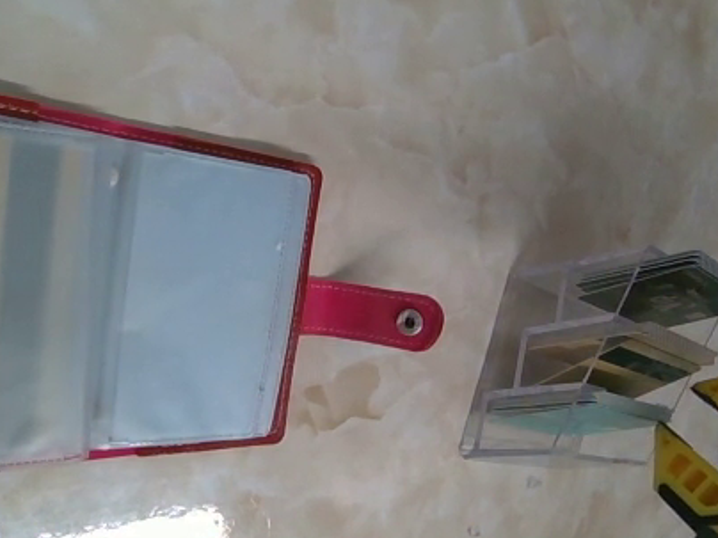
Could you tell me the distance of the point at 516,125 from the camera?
33.4 cm

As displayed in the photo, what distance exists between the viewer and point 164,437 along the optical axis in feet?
0.729

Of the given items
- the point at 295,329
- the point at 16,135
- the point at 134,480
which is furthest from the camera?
the point at 295,329

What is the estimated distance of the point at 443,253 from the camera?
1.023 ft

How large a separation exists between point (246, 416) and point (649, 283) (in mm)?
189

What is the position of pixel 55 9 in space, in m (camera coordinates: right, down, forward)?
(-0.084, -0.071, 0.192)

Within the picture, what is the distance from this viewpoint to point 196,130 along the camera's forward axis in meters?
0.226

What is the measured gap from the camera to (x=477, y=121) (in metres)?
0.315

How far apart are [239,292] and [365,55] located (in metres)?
0.103

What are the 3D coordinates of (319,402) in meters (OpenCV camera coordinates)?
(-0.016, 0.053, 0.276)

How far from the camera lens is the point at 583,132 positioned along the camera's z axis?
0.371 meters

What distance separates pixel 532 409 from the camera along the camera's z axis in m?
0.323

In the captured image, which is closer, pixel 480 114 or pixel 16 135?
pixel 16 135

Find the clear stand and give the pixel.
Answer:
(608, 359)

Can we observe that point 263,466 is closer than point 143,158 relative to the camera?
No

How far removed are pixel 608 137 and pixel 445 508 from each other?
21.7 centimetres

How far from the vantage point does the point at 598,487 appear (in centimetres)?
44.2

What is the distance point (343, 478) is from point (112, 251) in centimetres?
14.4
